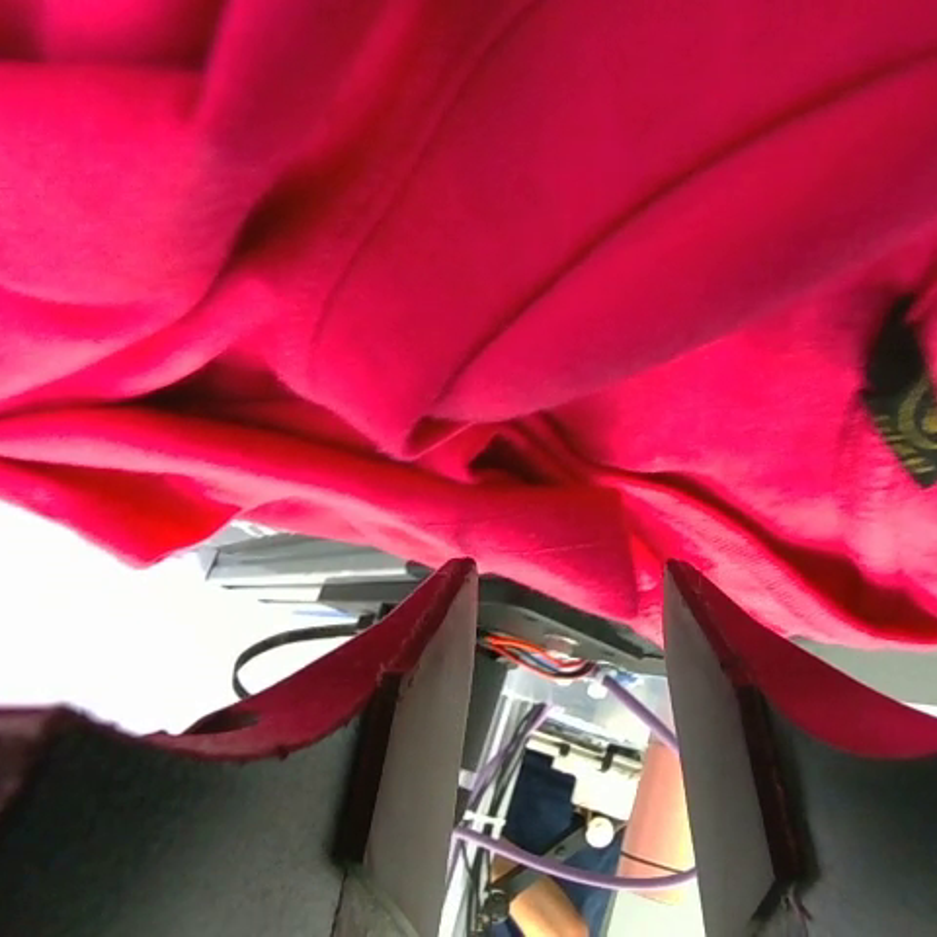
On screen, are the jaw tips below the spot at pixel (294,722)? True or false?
false
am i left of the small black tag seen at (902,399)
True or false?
true
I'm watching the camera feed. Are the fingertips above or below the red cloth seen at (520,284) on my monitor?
below
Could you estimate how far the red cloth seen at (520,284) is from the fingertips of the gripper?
7.1 cm
